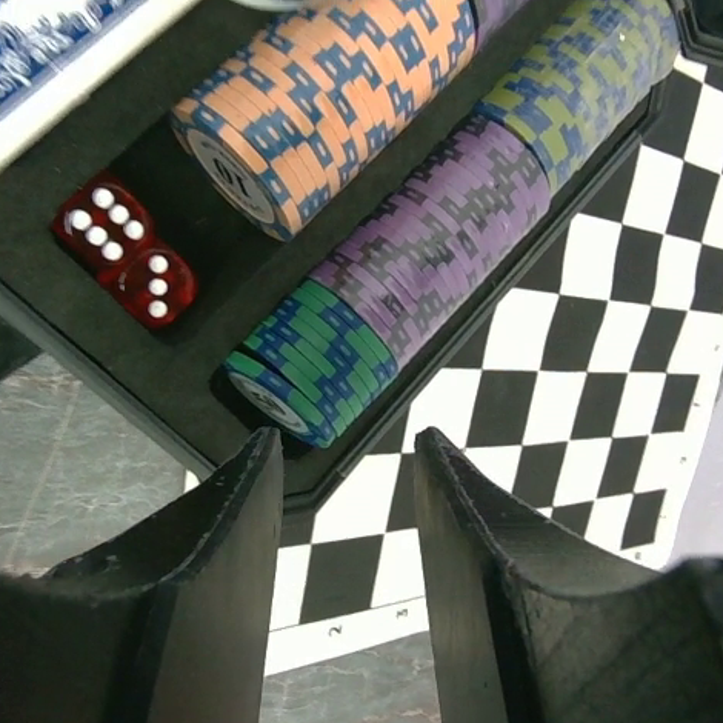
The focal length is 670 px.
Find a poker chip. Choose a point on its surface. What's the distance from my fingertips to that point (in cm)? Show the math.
Where the fingertips would meet: at (348, 438), depth ≈ 15.0 cm
Poker chip: at (600, 57), depth ≈ 18.8 cm
Forward = object depth - fingertip depth = 18.8 - 15.0 = 3.8 cm
Right of the fingertips ≈ 7.1 cm
Down from the fingertips ≈ -10.4 cm
Total distance = √(forward² + right² + down²) = √(3.8² + 7.1² + (-10.4)²) = 13.2 cm
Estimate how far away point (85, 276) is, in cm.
14.2
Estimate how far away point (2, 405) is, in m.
0.190
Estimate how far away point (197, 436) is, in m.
0.168
